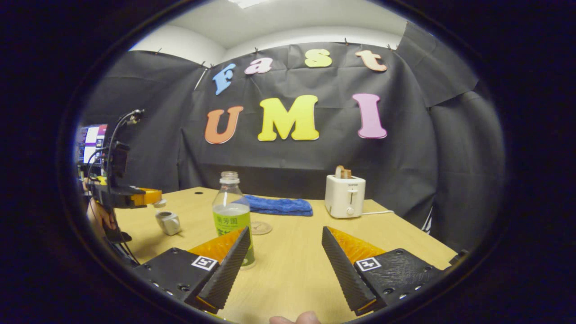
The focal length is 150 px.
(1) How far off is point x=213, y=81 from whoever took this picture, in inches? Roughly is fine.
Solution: 41 inches
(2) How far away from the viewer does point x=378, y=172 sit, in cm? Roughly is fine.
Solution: 64 centimeters
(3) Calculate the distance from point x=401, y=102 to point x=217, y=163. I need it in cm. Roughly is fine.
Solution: 126 centimeters
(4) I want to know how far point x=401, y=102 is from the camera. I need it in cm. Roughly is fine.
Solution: 58 centimeters
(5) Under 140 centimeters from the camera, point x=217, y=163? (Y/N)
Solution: Y
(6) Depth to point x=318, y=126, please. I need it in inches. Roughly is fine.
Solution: 29 inches
